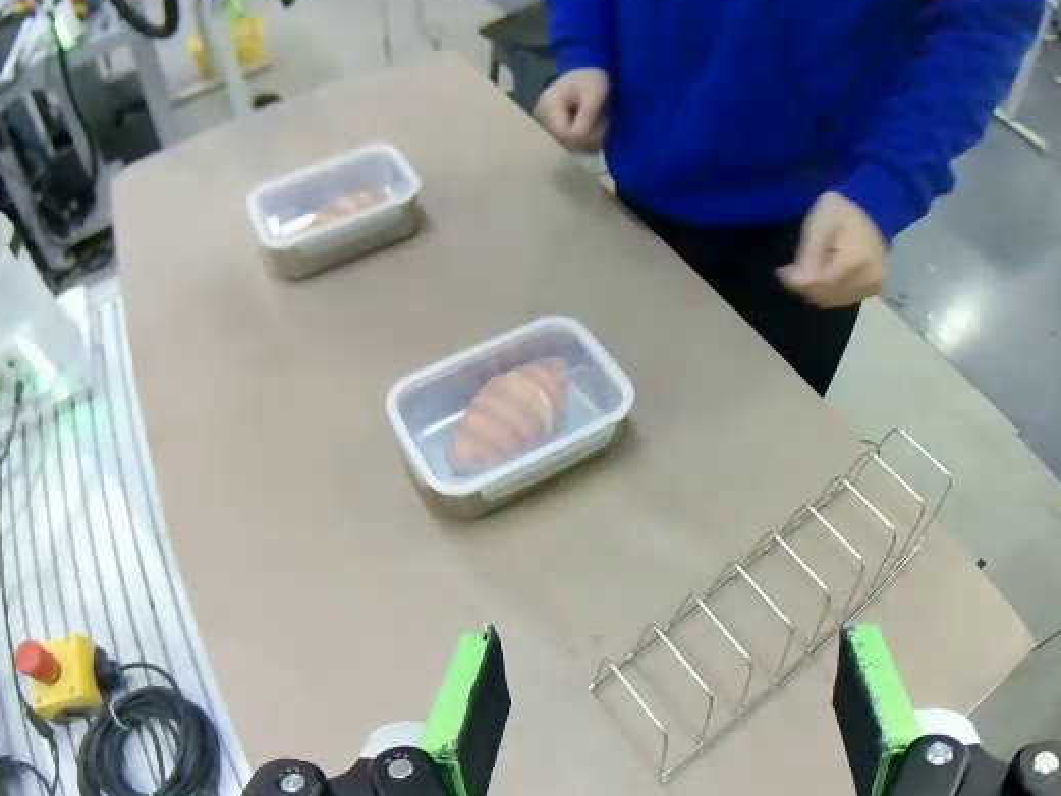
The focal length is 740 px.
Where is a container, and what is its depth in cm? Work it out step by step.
Pixel: (428, 400)
Edge pixels: (407, 463), (613, 361)
Size in the image = sqrt((613 - 407)^2 + (463 - 361)^2) = 230 px
Physical size: about 20.1 cm
Depth = focal length * physical size / size in the image = 740 * 20.1 / 230 = 64.7 cm
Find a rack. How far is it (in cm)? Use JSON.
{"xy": [699, 668], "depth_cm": 53.6}
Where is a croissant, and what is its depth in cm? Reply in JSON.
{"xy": [514, 410], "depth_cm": 64.8}
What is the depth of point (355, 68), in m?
2.814
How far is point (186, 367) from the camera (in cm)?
68.7
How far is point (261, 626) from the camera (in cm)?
53.4
